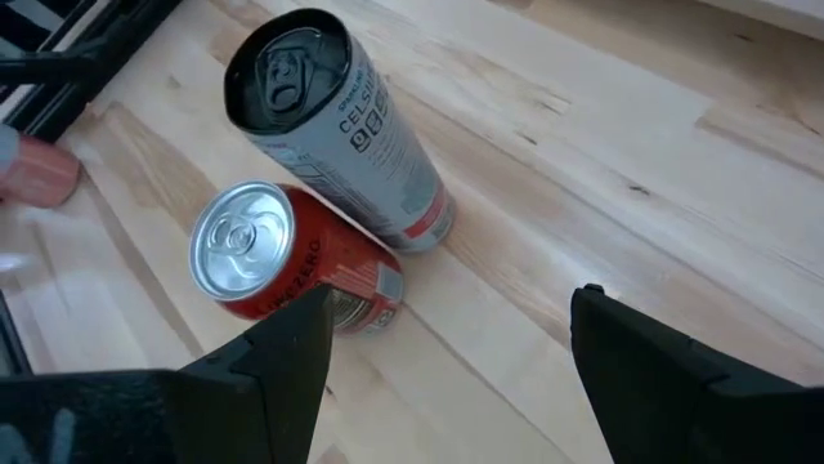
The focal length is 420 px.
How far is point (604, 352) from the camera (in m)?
0.09
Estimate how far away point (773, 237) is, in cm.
21.7
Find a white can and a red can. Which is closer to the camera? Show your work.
White can: at (310, 107), depth ≈ 14.9 cm
Red can: at (276, 246), depth ≈ 17.1 cm
Comparison: 14.9 < 17.1
Closer: white can
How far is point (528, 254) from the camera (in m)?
0.26
